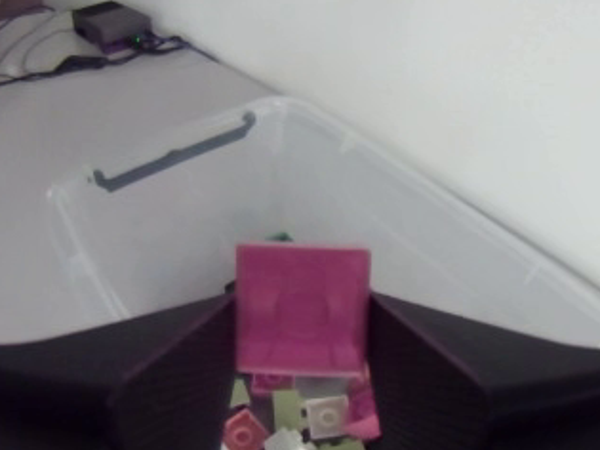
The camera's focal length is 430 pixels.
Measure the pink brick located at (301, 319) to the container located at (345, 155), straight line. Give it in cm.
16.2
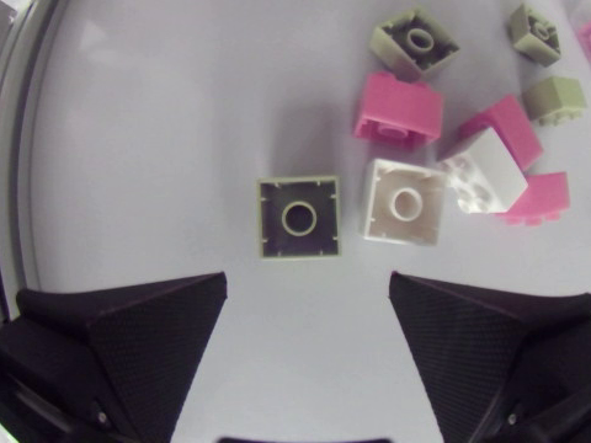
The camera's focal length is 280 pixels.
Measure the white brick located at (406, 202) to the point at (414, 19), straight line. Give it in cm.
9.3
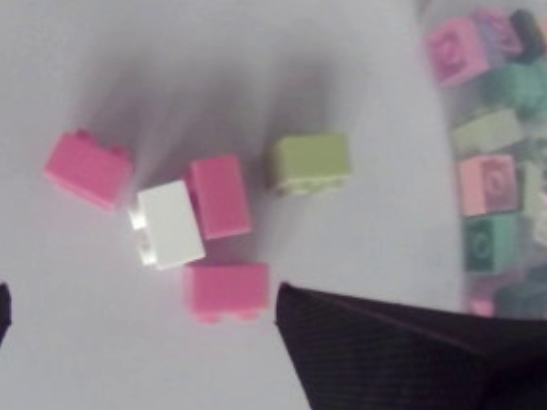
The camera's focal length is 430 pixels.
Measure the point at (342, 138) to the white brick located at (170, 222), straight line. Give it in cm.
8.5
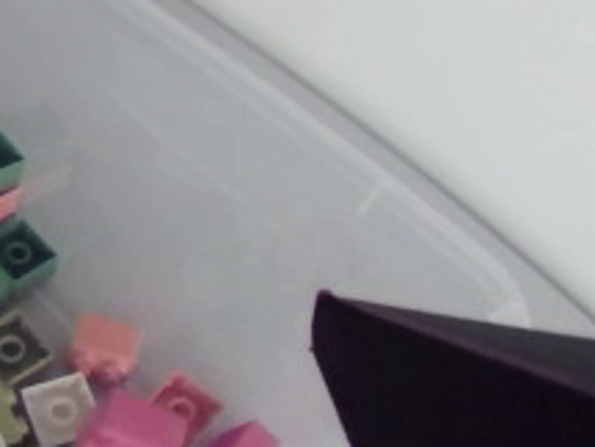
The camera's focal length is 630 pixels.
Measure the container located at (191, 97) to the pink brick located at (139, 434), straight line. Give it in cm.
12.3
